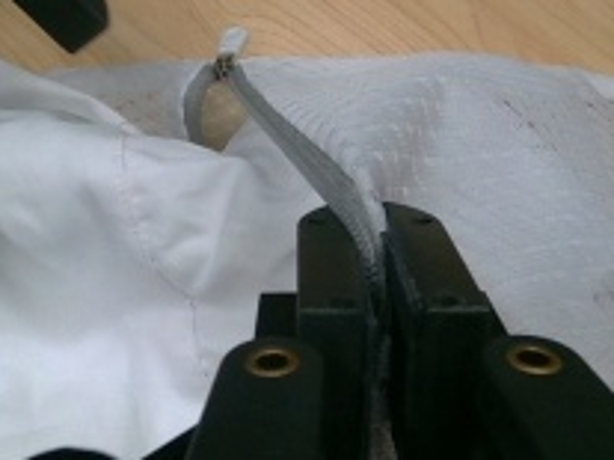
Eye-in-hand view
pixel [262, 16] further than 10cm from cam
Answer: Yes
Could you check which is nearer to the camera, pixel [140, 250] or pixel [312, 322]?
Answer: Should be pixel [312, 322].
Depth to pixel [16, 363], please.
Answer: Maybe 17.3cm.
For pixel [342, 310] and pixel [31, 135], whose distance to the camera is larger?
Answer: Pixel [31, 135] is more distant.
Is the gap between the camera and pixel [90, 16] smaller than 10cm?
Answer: No
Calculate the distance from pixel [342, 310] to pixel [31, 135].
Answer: approx 11.7cm
